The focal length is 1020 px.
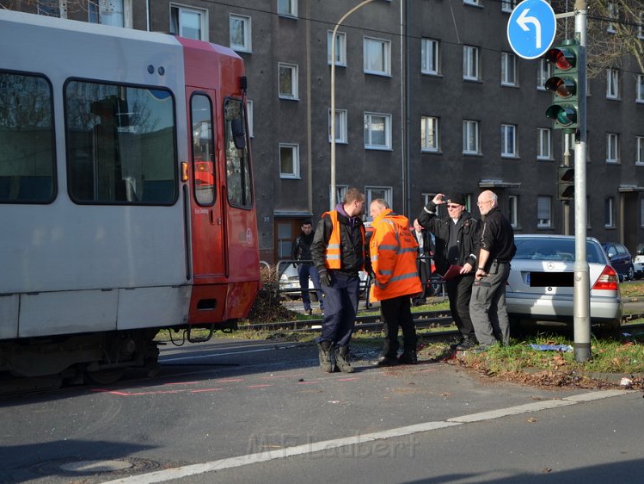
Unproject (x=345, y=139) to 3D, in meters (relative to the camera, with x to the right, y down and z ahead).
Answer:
(0.87, -3.83, 37.93)

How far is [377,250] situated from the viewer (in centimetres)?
1071

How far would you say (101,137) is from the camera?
30.4 ft

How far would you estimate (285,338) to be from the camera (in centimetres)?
1465

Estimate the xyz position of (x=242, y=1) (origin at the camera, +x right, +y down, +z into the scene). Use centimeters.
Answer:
(-272, -817, 3466)

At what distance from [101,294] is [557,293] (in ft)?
19.6

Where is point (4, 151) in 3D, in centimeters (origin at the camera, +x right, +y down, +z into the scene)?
(-266, -76, 858)

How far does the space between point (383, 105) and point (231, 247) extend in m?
29.5

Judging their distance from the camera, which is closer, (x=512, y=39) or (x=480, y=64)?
(x=512, y=39)

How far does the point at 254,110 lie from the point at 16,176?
26.9m

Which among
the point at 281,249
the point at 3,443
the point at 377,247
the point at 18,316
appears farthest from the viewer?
the point at 281,249

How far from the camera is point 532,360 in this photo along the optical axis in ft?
33.8

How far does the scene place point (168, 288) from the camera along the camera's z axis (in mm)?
9617

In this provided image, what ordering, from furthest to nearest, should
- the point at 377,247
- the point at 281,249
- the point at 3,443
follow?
the point at 281,249 > the point at 377,247 > the point at 3,443

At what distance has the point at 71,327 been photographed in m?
8.91

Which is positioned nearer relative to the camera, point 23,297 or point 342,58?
point 23,297

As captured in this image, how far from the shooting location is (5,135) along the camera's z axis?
860 cm

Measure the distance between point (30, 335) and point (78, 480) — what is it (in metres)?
2.84

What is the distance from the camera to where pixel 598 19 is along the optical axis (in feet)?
97.1

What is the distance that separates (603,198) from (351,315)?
40258 millimetres

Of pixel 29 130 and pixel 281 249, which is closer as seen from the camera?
pixel 29 130

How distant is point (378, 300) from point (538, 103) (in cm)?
3594

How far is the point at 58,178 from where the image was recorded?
29.1ft
